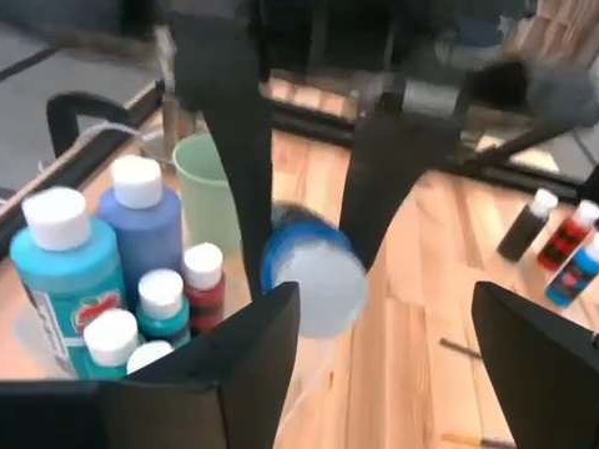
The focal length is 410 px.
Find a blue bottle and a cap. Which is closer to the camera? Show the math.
Blue bottle: at (139, 207), depth ≈ 25.0 cm
Cap: at (53, 207), depth ≈ 20.8 cm
Depths: 20.8 < 25.0
Closer to the camera: cap
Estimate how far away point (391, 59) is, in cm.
12.2
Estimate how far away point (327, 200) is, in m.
0.545
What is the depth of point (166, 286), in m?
0.265
